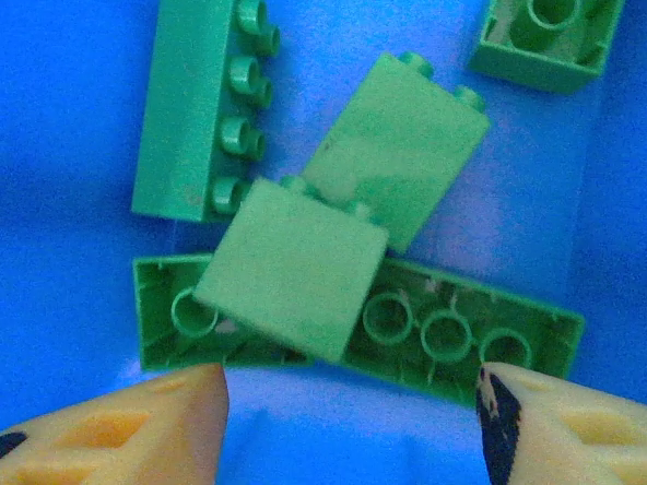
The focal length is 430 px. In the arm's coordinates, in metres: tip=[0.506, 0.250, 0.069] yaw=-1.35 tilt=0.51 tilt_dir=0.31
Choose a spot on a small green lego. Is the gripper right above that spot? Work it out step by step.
Small green lego: pixel (190, 327)
Where the gripper would land: (356, 353)
Offset right in the image: about -0.047 m
Offset up in the image: about 0.007 m
Image right, in the arm's axes = (cos(yaw), sin(yaw)) = (cos(-1.35), sin(-1.35)) = (0.219, -0.976)
Image up, in the arm's axes = (-sin(yaw), cos(yaw)) = (0.976, 0.219)
Move = offset right * image right + offset up * image up = -0.047 * (0.219, -0.976) + 0.007 * (0.976, 0.219) = (-0.003, 0.047) m
Goal = tip + move = (0.506, 0.250) + (-0.003, 0.047) = (0.503, 0.297) m
Length of the move = sqrt((-0.003)^2 + 0.047^2) = 0.047 m
Lined up (within 0.02 m)? 0.047 >= 0.02, so no
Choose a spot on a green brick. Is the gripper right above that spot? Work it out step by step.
Green brick: pixel (401, 140)
Where the gripper would land: (356, 353)
Offset right in the image: about 0.012 m
Offset up in the image: about 0.055 m
Image right, in the arm's axes = (cos(yaw), sin(yaw)) = (cos(-1.35), sin(-1.35)) = (0.219, -0.976)
Image up, in the arm's axes = (-sin(yaw), cos(yaw)) = (0.976, 0.219)
Move = offset right * image right + offset up * image up = 0.012 * (0.219, -0.976) + 0.055 * (0.976, 0.219) = (0.056, 0.000) m
Goal = tip + move = (0.506, 0.250) + (0.056, 0.000) = (0.562, 0.250) m
Length of the move = sqrt(0.056^2 + 0.000^2) = 0.056 m
Lined up (within 0.02 m)? 0.056 >= 0.02, so no
